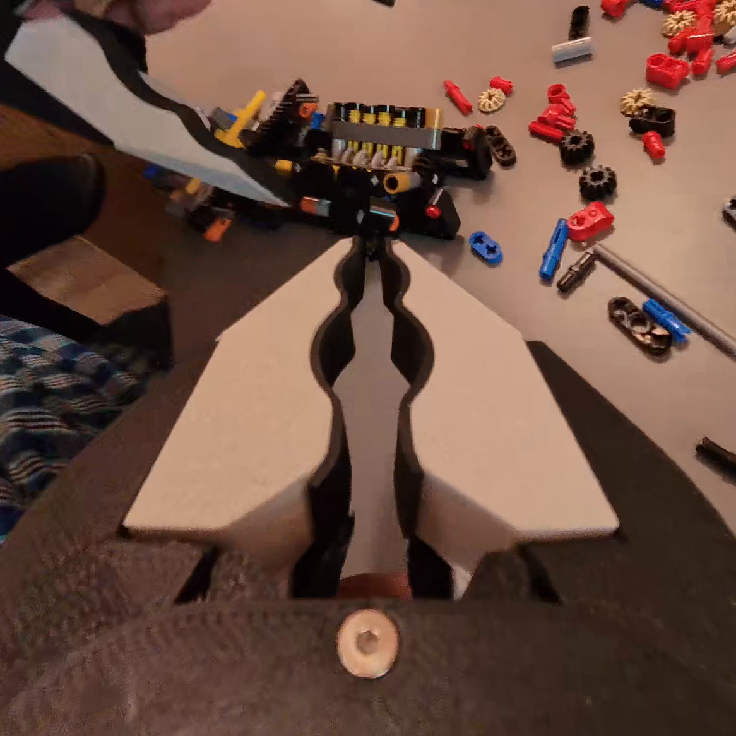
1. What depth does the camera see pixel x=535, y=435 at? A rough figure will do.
8 cm.
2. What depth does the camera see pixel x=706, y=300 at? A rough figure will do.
16 cm.
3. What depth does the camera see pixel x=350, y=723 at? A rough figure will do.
5 cm.
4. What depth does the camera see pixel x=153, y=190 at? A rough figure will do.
66 cm.
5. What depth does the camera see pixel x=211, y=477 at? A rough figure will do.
7 cm.
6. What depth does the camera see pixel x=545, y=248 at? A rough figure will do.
19 cm.
